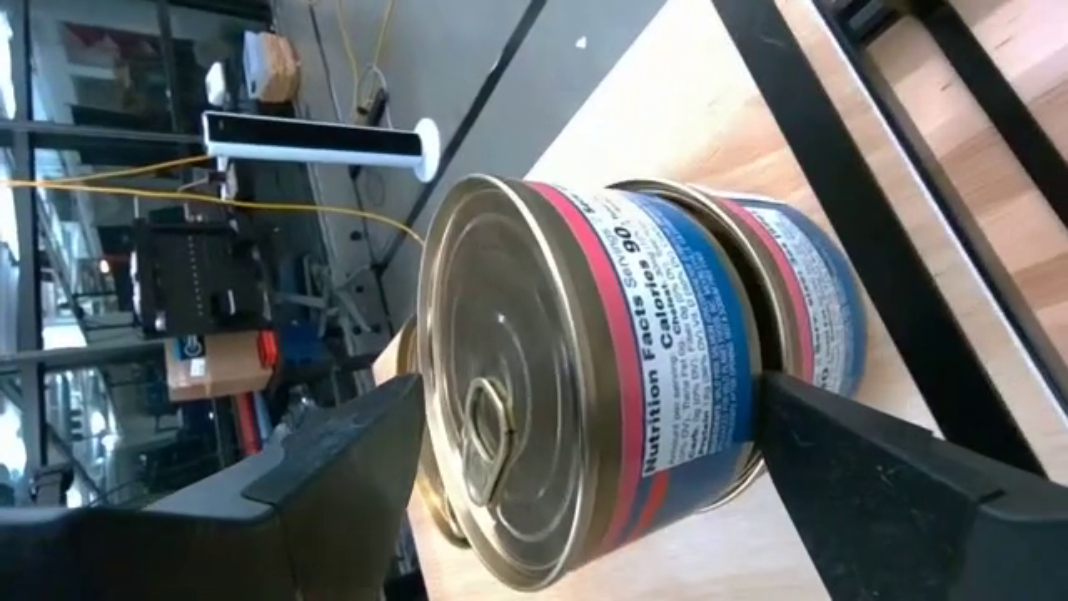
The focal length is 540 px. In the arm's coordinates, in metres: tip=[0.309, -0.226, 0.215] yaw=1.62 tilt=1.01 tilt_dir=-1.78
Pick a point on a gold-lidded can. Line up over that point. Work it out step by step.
Gold-lidded can: pixel (591, 353)
Where the gripper would land: (596, 391)
Gap right in the image ≈ 0.016 m
Gap up in the image ≈ 0.013 m
Image right, in the arm's axes = (cos(yaw), sin(yaw)) = (cos(1.62), sin(1.62)) = (-0.049, 0.999)
Image up, in the arm's axes = (-sin(yaw), cos(yaw)) = (-0.999, -0.049)
Move = gap right · image right + gap up · image up = 0.016 · (-0.049, 0.999) + 0.013 · (-0.999, -0.049) = (-0.014, 0.015) m
Goal = tip + move = (0.309, -0.226) + (-0.014, 0.015) = (0.295, -0.211) m
Distance to move = √((-0.014)² + 0.015²) = 0.021 m
Lined up already (within 0.02 m)? 0.021 ≥ 0.02, so no
